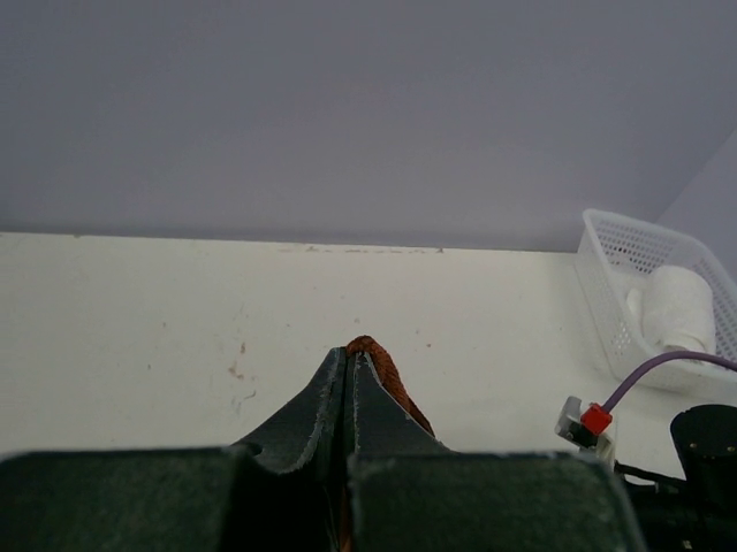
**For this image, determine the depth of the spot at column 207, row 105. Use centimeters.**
54.5cm

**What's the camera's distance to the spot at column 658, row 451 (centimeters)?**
61.1cm

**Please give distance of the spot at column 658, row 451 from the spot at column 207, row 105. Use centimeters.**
74.9cm

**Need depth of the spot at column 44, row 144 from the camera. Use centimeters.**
53.3cm

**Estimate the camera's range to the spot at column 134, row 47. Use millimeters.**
482mm

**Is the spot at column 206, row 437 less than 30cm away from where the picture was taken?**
No

